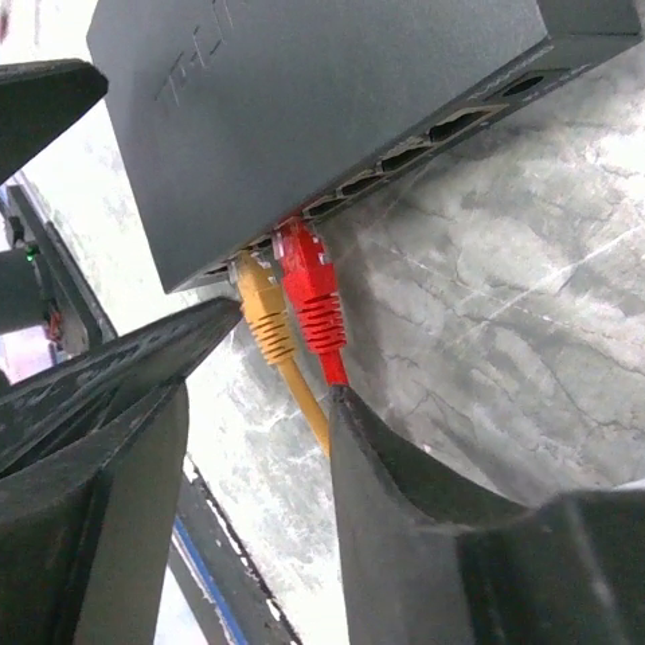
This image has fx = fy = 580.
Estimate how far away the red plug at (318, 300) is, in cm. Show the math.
Real span ~ 1.2 cm
Opposite edges: (295, 307), (338, 296)
Span in pixels = sqrt((338 - 295)**2 + (307 - 296)**2) = 44 px
Distance = focal length * real span / span in pixels = 580 * 1.2 / 44 = 15.8 cm
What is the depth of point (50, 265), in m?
0.43
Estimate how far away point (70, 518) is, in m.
0.07
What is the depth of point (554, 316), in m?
0.11
